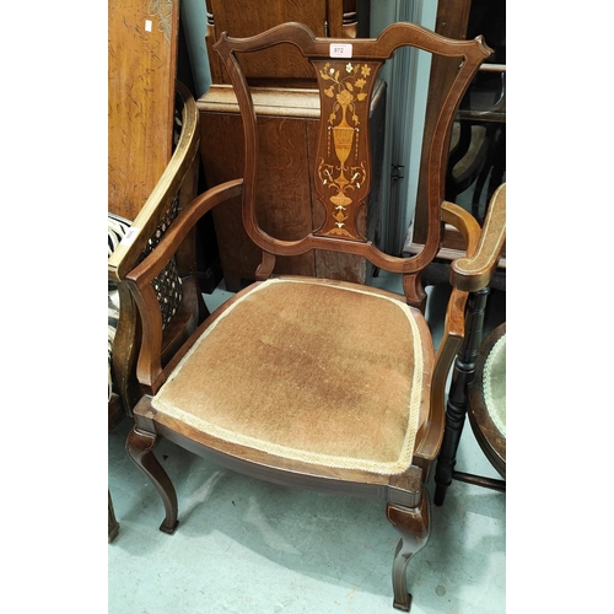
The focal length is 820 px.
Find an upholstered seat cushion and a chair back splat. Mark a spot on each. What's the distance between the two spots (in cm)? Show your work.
Upholstered seat cushion: pixel (310, 375), depth ≈ 139.3 cm
Chair back splat: pixel (349, 134), depth ≈ 145.3 cm
Difference in the image plane ≈ 43.0 cm
Depth difference = 145.3 - 139.3 = 6.0 cm
Distance = sqrt(difference in the image plane^2 + depth difference^2) = sqrt(43.0^2 + 6.0^2) = 43.4 cm
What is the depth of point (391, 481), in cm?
127.1
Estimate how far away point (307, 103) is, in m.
1.701
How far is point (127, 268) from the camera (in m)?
1.355
